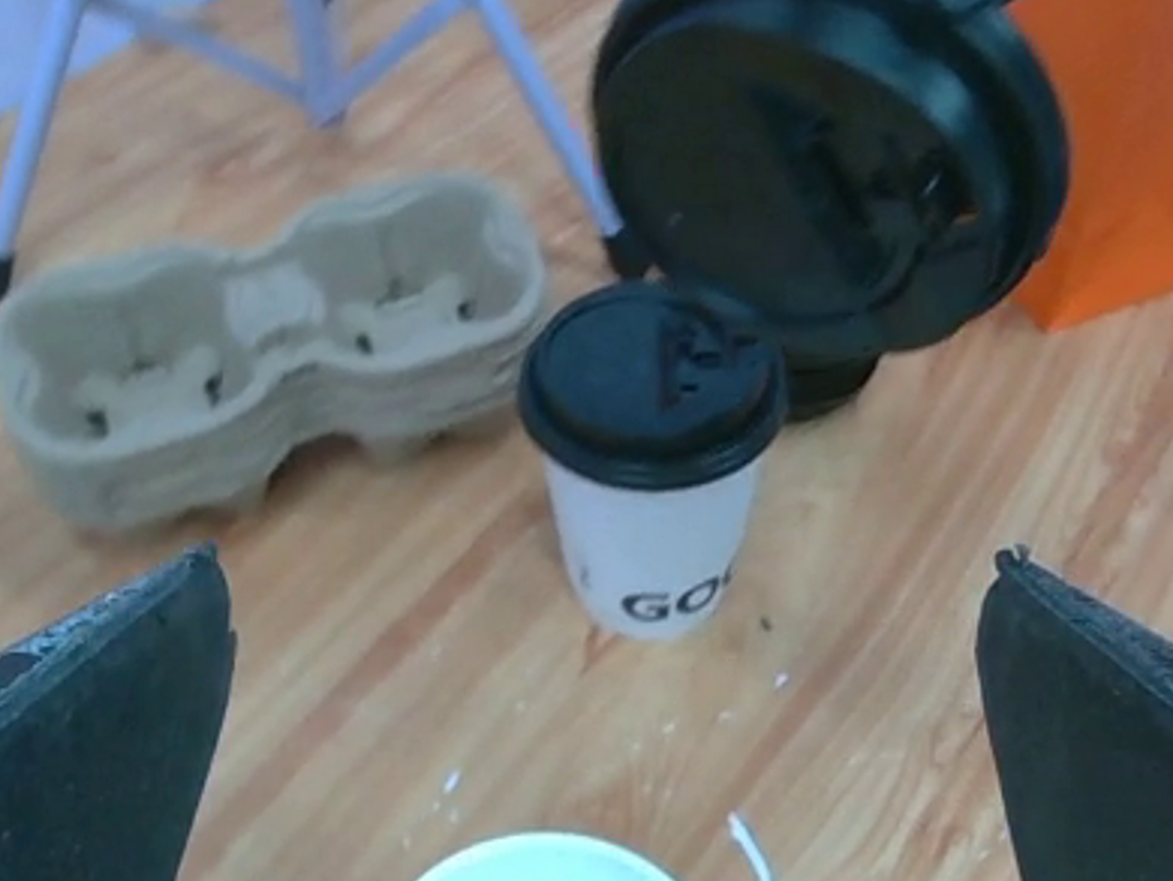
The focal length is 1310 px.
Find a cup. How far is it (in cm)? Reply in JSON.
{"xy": [651, 380], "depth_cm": 42.6}
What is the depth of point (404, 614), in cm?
50.5
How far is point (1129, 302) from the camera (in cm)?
63.0
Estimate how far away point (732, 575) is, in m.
0.493
